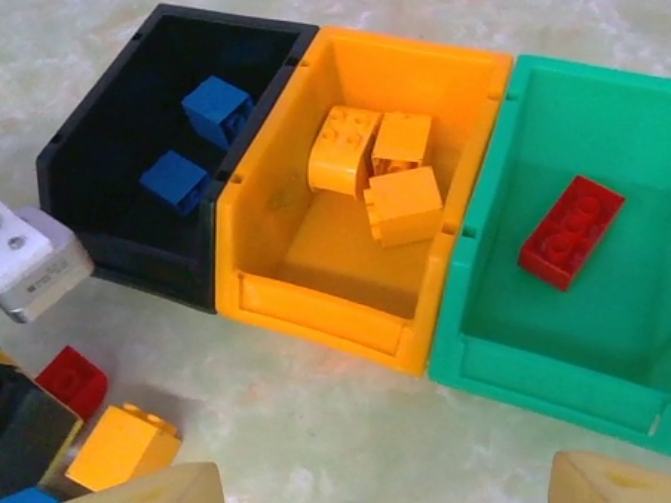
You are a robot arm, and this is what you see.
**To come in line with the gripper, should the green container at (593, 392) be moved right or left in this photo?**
Left

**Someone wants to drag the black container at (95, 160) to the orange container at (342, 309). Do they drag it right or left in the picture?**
Right

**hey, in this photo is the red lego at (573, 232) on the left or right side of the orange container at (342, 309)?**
Right

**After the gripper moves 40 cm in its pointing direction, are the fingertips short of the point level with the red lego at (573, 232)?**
No

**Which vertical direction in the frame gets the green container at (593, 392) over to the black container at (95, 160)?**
Up

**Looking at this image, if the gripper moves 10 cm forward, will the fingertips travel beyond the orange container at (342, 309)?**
No

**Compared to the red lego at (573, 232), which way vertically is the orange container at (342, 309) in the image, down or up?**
Down

